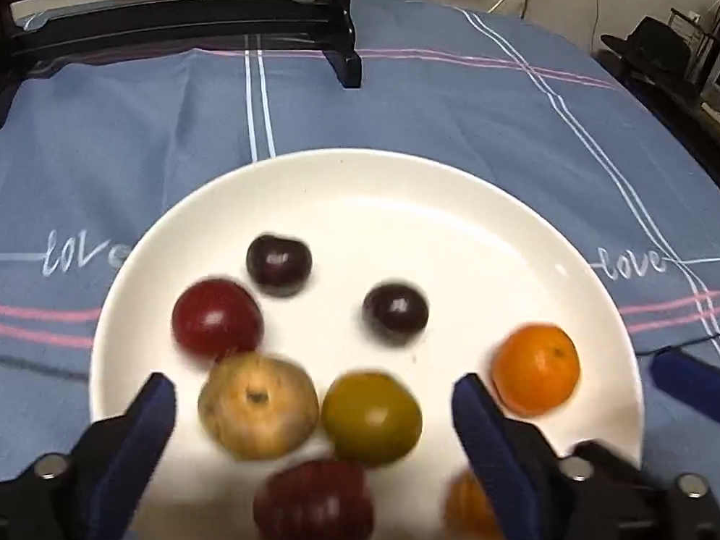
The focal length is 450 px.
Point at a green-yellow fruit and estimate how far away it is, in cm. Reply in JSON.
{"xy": [370, 417], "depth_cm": 15.1}
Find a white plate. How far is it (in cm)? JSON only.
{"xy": [362, 192], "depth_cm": 25.6}
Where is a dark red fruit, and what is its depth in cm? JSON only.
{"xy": [313, 509], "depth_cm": 12.4}
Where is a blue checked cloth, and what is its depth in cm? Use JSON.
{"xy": [22, 178], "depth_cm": 26.6}
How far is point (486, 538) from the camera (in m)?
0.137
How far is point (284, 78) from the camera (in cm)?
38.8
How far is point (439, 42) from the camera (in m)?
0.458
